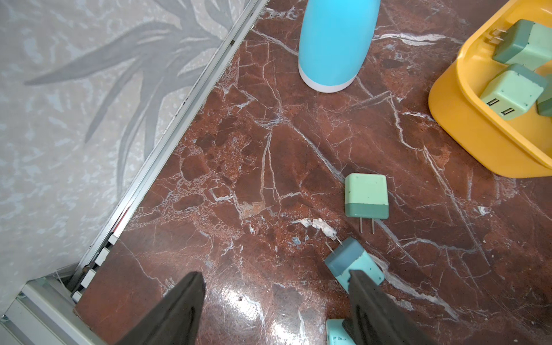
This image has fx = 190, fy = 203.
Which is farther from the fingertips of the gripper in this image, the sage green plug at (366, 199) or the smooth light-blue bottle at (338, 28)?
the smooth light-blue bottle
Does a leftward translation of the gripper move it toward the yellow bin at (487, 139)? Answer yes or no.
no
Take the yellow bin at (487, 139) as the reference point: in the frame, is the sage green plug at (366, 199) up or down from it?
down
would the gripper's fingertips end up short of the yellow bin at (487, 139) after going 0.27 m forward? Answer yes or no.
no
